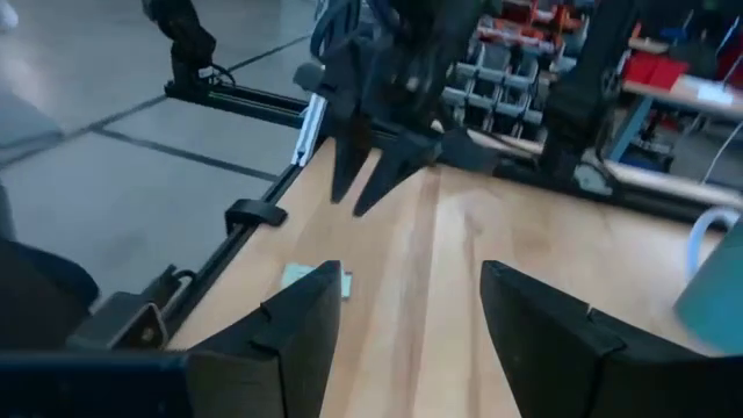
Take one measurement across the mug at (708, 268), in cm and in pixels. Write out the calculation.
True size ≈ 13.3 cm
Edge pixels: (708, 210), (708, 341)
Size in pixels = 341 - 210 = 131 px
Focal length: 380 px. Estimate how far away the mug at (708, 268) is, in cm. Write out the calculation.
Depth = focal length * true size / size in pixels = 380 * 13.3 / 131 = 38.6 cm
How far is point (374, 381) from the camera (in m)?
0.27
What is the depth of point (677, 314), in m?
0.39
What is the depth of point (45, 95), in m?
2.30
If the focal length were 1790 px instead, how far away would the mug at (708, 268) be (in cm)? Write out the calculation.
Depth = focal length * true size / size in pixels = 1790 * 13.3 / 131 = 181.7 cm
